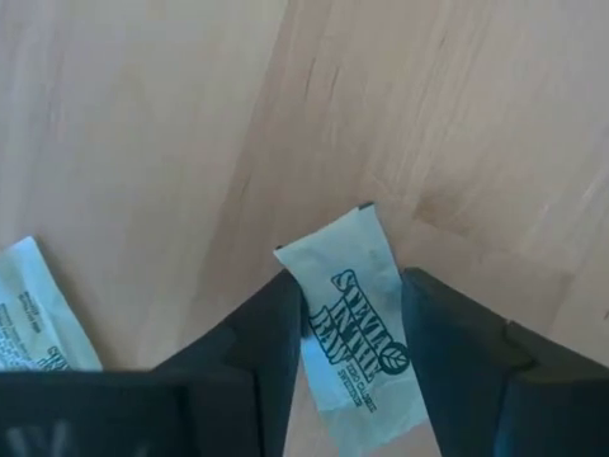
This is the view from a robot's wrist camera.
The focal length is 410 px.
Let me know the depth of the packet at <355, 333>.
Estimated at 0.105 m.

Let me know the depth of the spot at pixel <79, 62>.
Estimated at 0.094 m.

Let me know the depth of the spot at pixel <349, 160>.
Estimated at 0.101 m.

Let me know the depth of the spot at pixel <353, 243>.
Estimated at 0.101 m.

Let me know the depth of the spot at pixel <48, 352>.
Estimated at 0.109 m.

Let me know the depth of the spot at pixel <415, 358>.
Estimated at 0.093 m.

